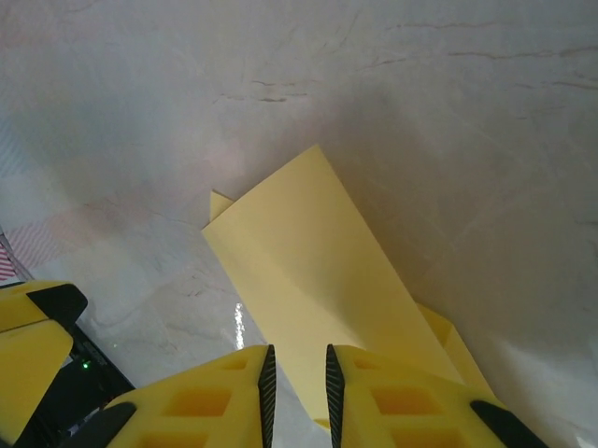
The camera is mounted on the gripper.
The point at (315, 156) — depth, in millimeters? 102 millimeters
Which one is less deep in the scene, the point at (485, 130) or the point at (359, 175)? The point at (485, 130)
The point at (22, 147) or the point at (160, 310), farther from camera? The point at (22, 147)
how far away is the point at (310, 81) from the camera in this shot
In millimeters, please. 94 millimeters
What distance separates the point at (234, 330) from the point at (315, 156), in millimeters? 111 millimeters
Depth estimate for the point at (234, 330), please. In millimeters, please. 180 millimeters
